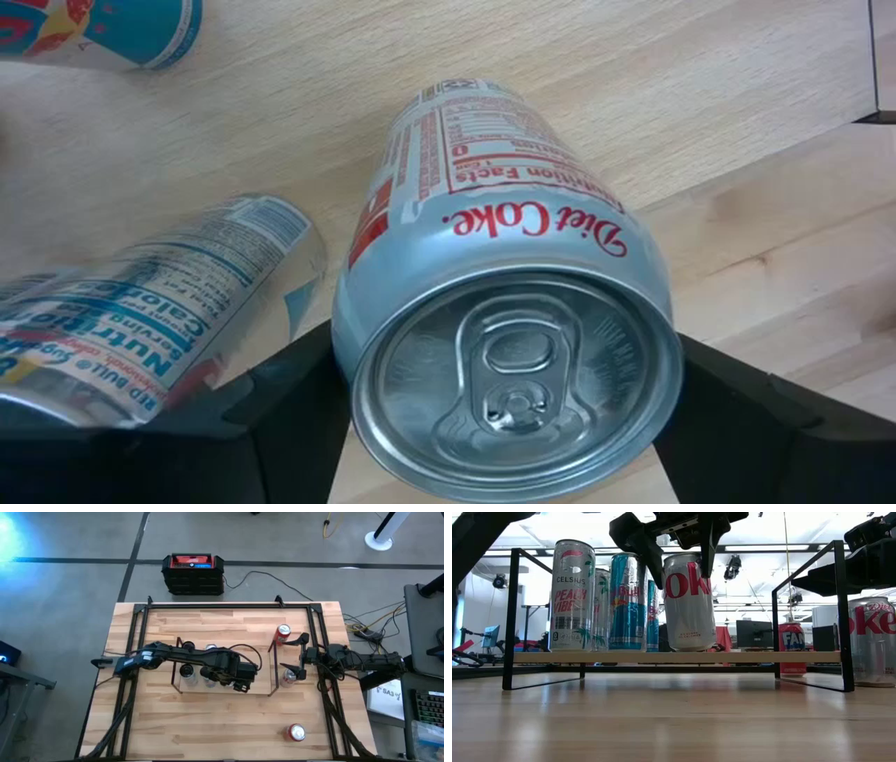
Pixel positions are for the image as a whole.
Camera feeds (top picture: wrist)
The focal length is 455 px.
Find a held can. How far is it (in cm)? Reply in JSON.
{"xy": [512, 302], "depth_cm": 7.8}
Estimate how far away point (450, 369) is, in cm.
8.3
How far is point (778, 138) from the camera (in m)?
0.20
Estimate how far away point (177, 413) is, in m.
0.06
